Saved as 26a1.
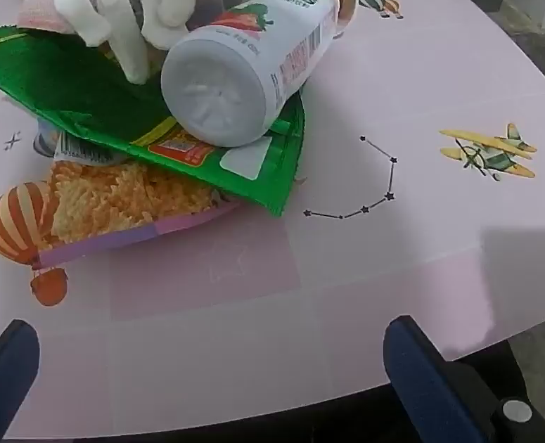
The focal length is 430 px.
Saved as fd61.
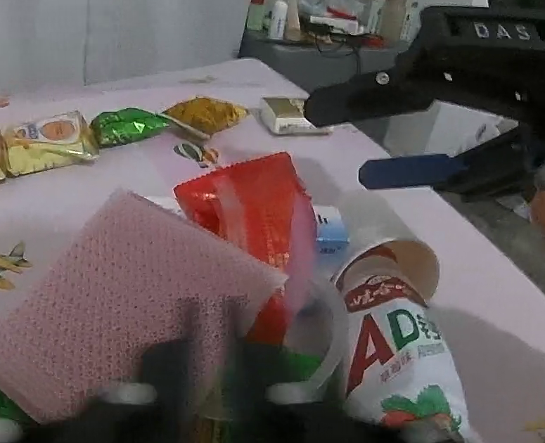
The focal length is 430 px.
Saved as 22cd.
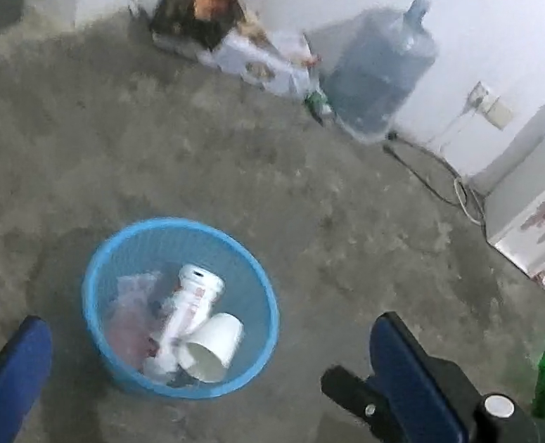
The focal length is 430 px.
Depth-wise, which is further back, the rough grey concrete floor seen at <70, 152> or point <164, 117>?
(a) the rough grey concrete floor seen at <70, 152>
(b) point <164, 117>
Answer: b
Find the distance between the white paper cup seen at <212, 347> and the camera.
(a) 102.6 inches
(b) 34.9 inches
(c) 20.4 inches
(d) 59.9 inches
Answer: c
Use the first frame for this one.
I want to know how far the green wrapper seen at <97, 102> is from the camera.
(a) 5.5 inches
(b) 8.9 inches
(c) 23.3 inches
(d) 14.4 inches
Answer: b
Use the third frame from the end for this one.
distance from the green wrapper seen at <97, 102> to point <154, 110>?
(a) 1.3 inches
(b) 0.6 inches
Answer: a
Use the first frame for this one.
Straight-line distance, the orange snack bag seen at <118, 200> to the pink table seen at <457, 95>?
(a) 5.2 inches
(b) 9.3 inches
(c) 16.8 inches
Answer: b
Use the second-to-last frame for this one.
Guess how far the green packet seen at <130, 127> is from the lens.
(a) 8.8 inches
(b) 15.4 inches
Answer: b
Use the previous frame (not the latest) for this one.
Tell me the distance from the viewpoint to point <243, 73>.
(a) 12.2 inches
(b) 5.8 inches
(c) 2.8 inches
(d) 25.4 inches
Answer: d
